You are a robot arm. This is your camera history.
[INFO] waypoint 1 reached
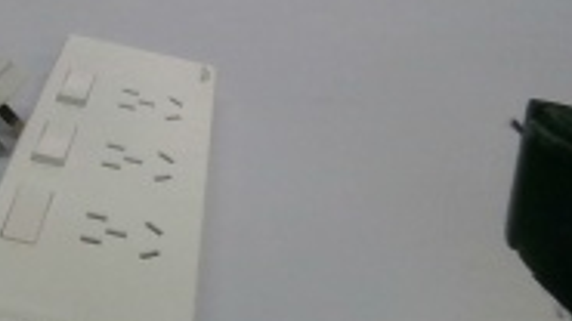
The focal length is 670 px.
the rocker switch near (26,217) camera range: 24.9 cm
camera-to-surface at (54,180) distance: 26.8 cm
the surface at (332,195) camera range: 35.8 cm
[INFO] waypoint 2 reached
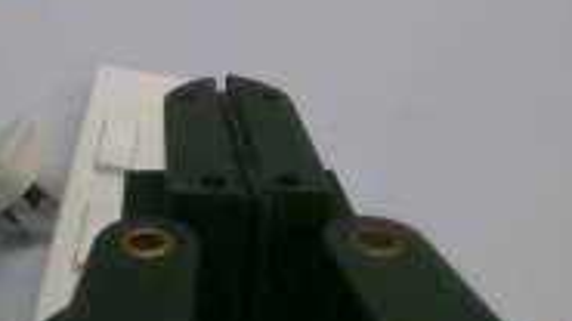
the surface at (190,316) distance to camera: 6.1 cm
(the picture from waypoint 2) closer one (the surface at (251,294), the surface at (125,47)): the surface at (251,294)
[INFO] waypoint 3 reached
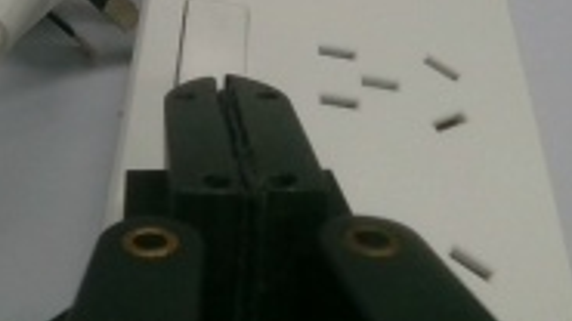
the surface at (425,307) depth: 6.6 cm
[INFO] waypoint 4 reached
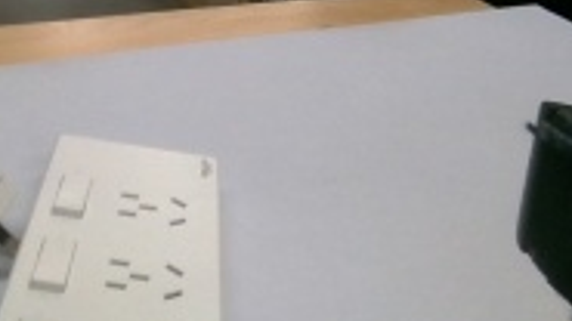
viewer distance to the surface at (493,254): 39.2 cm
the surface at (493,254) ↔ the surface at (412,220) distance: 4.3 cm
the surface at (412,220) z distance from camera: 39.7 cm
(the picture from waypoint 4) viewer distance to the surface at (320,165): 41.9 cm
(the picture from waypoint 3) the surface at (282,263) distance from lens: 7.9 cm
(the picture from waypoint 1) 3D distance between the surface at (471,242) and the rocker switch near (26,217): 22.3 cm
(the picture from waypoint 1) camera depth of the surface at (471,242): 36.6 cm
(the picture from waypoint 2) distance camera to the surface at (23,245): 24.0 cm
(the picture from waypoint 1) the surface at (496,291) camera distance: 34.4 cm
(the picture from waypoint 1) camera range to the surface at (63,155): 27.6 cm
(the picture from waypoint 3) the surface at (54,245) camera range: 13.4 cm
